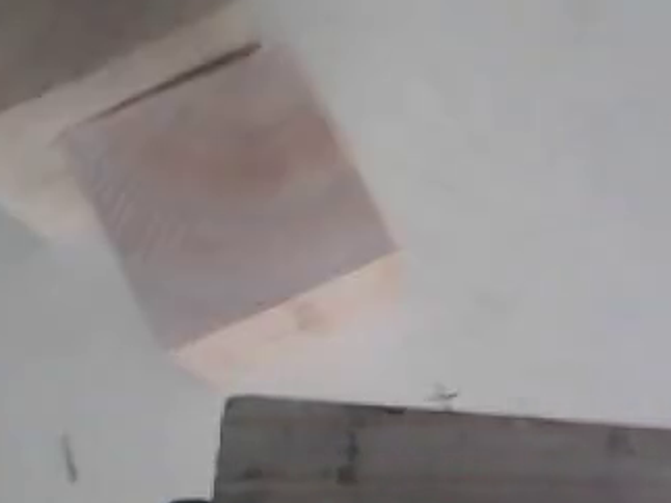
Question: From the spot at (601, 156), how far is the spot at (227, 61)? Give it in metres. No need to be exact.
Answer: roughly 0.12 meters

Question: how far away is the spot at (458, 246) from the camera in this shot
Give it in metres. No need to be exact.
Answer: That's 0.31 meters.

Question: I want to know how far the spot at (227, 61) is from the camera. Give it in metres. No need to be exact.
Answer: Roughly 0.26 meters from the viewpoint.

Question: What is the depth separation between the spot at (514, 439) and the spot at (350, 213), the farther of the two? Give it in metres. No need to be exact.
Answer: Roughly 0.15 meters.

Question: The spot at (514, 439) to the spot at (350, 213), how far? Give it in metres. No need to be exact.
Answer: ~0.16 meters

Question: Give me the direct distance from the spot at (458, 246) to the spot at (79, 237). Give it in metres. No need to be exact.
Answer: My estimate is 0.11 meters.

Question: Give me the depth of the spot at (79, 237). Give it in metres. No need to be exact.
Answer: About 0.32 meters from the camera.

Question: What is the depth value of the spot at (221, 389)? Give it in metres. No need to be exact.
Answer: About 0.30 meters from the camera.

